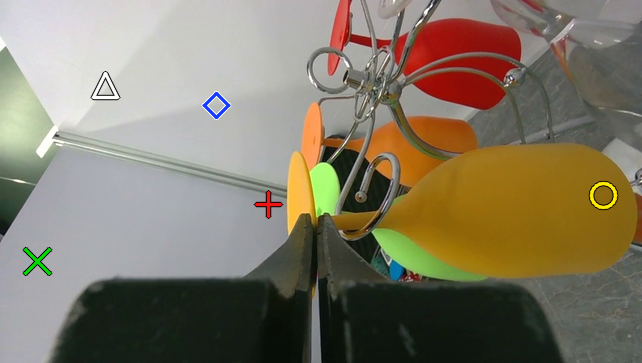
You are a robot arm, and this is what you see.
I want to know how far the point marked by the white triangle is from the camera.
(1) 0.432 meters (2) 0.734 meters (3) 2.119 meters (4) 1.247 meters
2

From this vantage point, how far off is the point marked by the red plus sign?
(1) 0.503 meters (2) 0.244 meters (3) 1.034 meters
3

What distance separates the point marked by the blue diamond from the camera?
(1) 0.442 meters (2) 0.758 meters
2

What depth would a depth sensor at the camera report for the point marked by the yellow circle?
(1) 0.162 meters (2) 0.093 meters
1

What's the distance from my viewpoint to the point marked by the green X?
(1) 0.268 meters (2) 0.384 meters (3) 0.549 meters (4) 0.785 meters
4

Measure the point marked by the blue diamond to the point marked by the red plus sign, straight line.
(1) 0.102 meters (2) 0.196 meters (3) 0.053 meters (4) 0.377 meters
4

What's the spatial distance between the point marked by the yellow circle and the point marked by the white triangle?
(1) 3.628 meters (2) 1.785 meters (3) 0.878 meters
3

